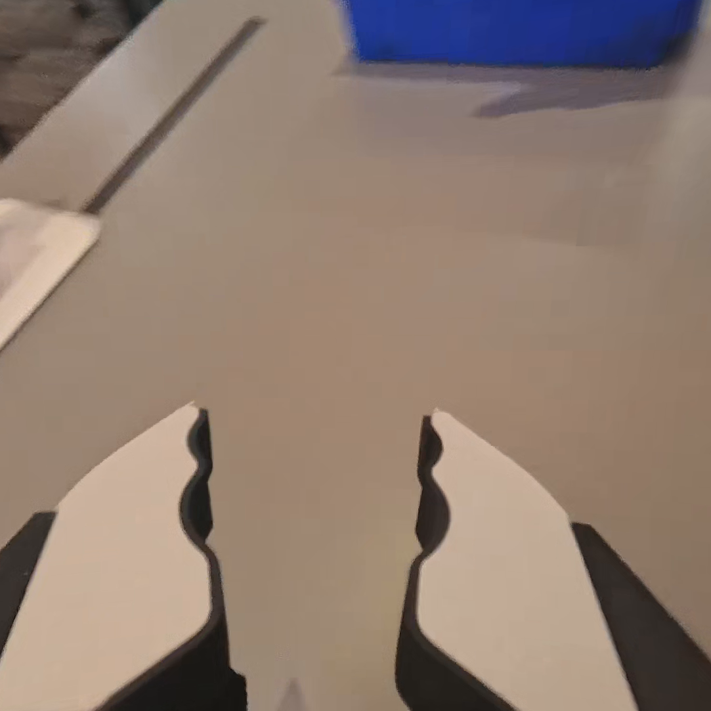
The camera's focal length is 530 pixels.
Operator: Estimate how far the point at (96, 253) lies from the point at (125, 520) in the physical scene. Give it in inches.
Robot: 17
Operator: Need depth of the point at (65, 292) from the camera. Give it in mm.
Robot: 439
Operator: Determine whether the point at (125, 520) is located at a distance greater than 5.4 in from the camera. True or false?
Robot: false
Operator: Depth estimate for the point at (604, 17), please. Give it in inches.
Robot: 19
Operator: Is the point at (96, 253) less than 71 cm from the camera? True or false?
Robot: true
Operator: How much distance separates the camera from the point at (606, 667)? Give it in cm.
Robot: 6
